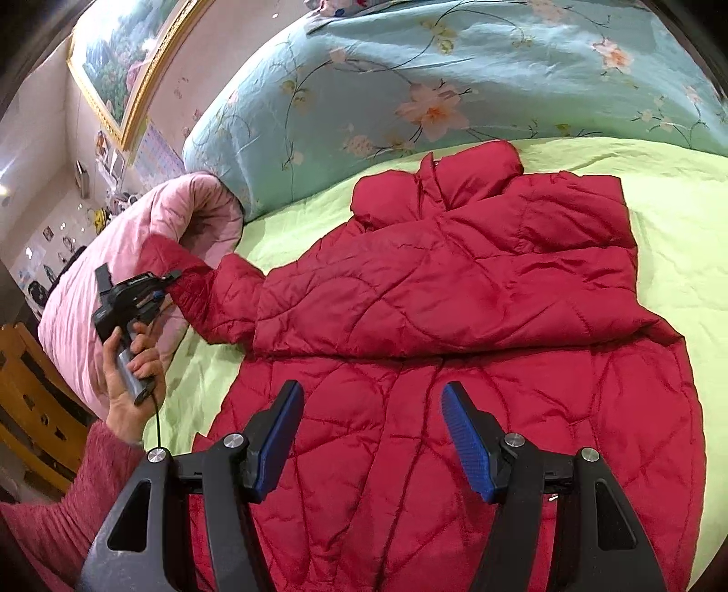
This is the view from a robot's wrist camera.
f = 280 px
From the camera's point of view, which is nearer: pixel column 147, row 186 or pixel column 446, row 293?
pixel column 446, row 293
Pixel column 152, row 265 to pixel column 474, row 220, how far? Round it. Don't use digits.
forty-four centimetres
nearer the camera? pixel column 152, row 265 or pixel column 411, row 283
pixel column 411, row 283
Could you estimate how far pixel column 392, row 324 is from the camera? Round it. Don't use digits.
twenty-three centimetres
Say the depth of pixel column 331, row 114. Round it. Don't use digits.
thirty-nine centimetres
Let me check the distance from pixel column 411, row 283 to pixel column 331, row 114. Round it. Don't use digits.
thirty-six centimetres
